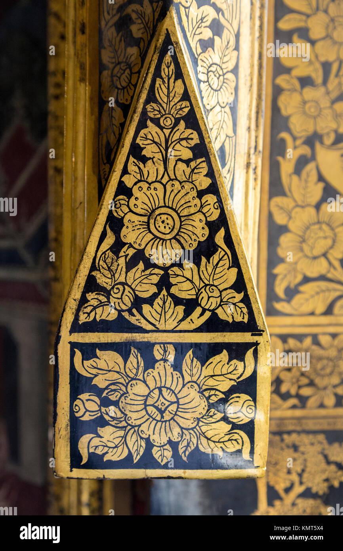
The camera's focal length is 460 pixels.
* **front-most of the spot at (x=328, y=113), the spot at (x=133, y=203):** The spot at (x=133, y=203).
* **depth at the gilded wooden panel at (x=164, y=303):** 34.8 centimetres.
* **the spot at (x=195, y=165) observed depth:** 34.1 centimetres.
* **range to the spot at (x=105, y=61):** 37.0 centimetres.
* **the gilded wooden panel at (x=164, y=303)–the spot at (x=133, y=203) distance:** 7.8 centimetres.
